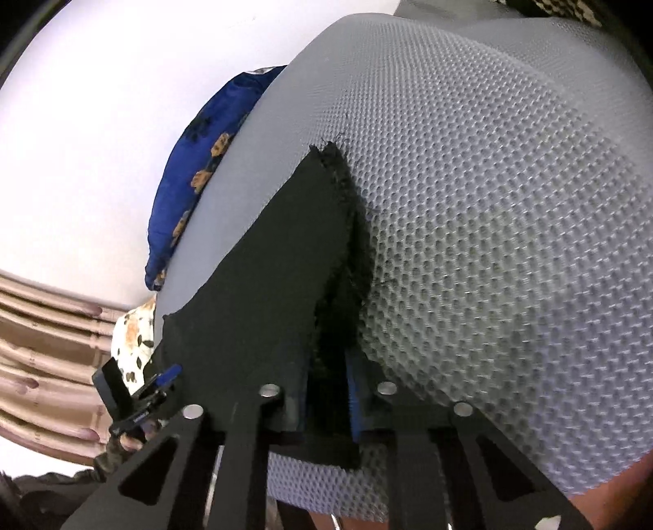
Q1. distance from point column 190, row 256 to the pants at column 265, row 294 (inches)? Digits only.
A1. 14.4

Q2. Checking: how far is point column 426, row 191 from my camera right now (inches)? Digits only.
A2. 4.3

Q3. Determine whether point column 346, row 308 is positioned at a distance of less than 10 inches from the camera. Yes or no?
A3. Yes.

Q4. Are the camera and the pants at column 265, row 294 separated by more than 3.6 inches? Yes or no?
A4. Yes.

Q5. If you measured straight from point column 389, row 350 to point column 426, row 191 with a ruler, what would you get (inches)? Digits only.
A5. 3.1

